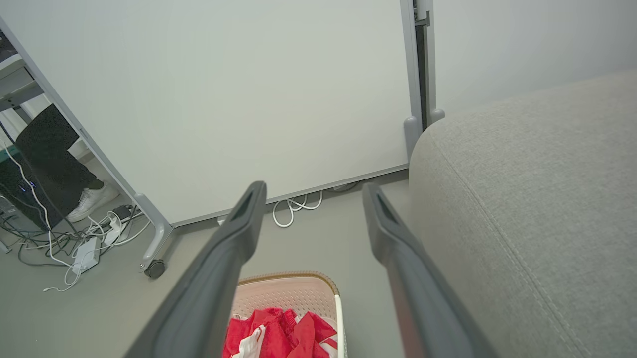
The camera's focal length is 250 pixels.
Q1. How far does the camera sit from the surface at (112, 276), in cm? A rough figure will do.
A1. 91 cm

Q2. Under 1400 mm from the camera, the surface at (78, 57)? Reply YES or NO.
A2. YES

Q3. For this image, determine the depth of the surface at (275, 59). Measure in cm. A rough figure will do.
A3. 63 cm

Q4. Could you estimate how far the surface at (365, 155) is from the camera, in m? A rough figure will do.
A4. 0.80 m

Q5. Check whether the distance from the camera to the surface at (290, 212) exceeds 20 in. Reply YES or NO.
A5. YES

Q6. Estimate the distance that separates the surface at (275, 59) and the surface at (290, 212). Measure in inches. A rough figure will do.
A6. 20 in

